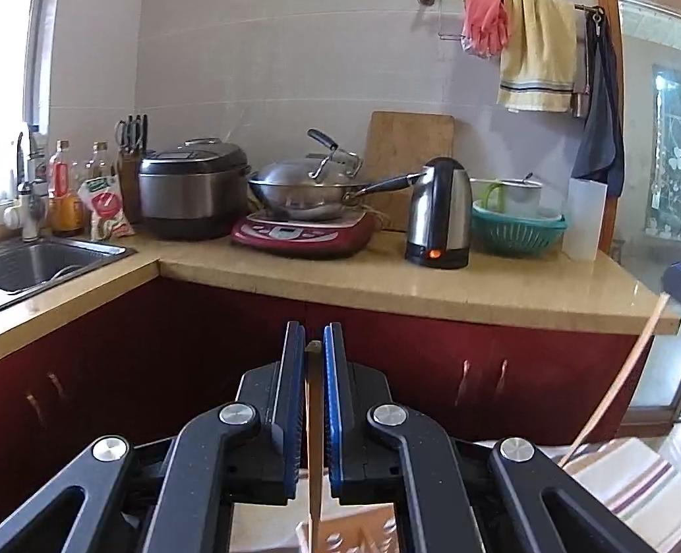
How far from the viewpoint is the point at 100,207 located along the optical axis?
938 mm

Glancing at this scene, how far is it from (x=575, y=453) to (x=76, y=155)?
149.9 cm

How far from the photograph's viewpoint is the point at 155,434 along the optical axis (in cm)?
87.4

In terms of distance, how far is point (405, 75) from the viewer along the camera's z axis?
1115 mm

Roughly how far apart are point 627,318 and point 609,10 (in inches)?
38.04

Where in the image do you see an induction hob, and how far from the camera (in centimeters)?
(301, 238), 87.8 centimeters

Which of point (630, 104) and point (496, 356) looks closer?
point (496, 356)

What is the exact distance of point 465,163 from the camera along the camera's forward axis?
115.7 cm

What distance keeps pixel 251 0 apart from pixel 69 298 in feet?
3.781

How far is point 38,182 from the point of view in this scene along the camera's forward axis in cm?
88.5

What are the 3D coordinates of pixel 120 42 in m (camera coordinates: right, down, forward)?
(-0.839, -0.880, 1.194)

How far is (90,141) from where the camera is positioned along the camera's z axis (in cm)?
118.8

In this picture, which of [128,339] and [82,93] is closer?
[128,339]

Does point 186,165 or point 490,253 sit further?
point 490,253

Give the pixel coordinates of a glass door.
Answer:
[670, 178]

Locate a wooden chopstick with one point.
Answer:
[316,469]

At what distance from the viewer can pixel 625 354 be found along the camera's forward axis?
667 millimetres

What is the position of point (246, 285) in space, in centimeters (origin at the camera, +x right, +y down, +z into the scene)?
(-18.7, 1.8, 79.6)

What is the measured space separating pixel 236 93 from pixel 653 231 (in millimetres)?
1601

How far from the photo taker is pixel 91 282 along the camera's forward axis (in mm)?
673

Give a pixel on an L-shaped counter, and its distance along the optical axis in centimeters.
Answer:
[380, 278], 78.8 centimeters
